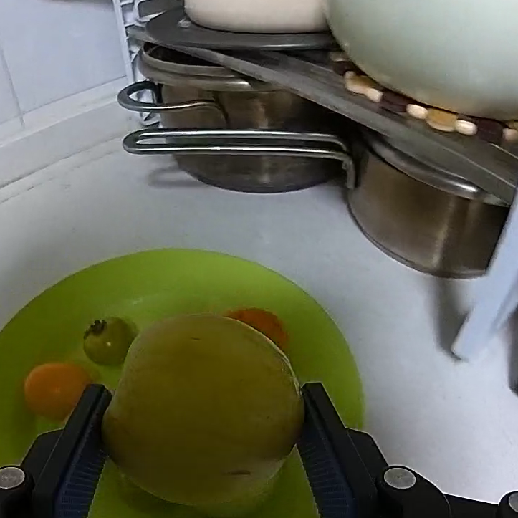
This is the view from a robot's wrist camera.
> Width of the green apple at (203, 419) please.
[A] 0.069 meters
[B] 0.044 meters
B
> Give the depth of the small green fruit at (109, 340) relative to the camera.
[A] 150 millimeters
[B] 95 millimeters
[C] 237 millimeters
C
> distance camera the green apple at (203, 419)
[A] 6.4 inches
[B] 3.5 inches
B
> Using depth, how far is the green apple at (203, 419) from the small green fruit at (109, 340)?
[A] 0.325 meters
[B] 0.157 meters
B
